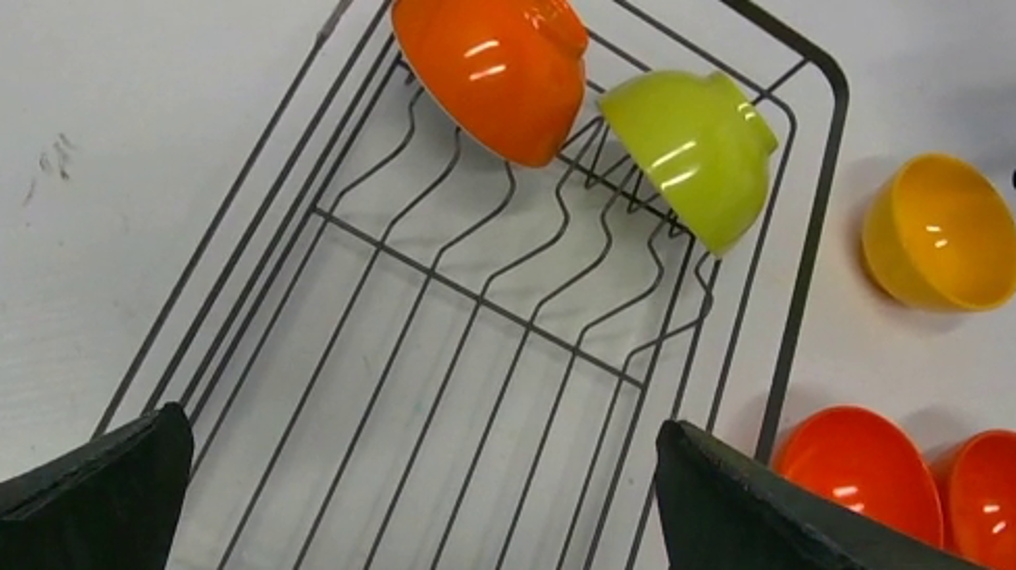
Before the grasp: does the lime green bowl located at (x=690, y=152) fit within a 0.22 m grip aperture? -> yes
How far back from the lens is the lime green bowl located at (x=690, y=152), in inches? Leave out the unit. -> 15.5
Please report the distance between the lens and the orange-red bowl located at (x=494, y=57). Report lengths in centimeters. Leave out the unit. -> 38.1
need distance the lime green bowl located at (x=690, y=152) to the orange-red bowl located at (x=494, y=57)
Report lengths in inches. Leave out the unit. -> 4.1
